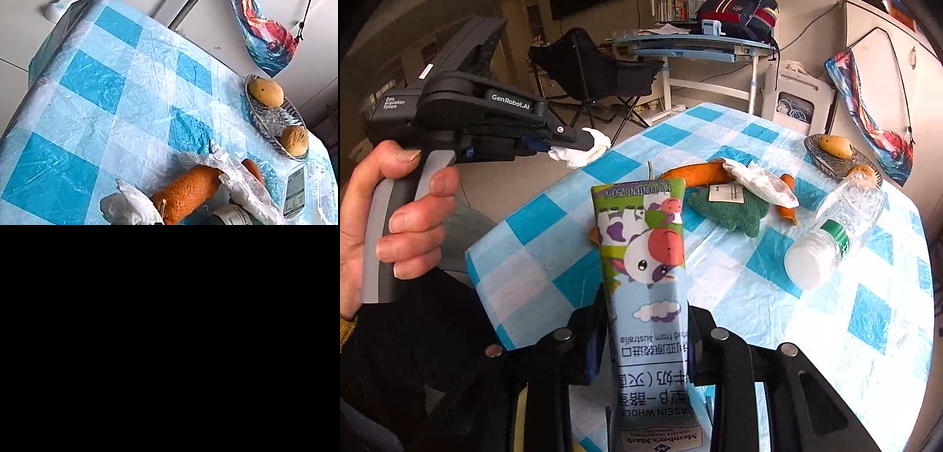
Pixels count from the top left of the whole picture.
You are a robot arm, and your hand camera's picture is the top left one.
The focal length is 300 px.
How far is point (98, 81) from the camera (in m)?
0.264
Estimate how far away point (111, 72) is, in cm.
28.1
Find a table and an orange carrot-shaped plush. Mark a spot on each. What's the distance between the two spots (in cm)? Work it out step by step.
Table: pixel (55, 133), depth ≈ 21.1 cm
Orange carrot-shaped plush: pixel (185, 194), depth ≈ 22.1 cm
Offset across the image ≈ 10.5 cm
Depth offset = 22.1 − 21.1 = 1.0 cm
Straight-line distance = √(offset across the image² + depth offset²) = √(10.5² + 1.0²) = 10.5 cm
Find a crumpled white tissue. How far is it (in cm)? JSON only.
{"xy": [131, 212], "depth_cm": 12.0}
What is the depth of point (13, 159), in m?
0.182
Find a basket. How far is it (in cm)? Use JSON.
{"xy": [272, 117], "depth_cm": 41.5}
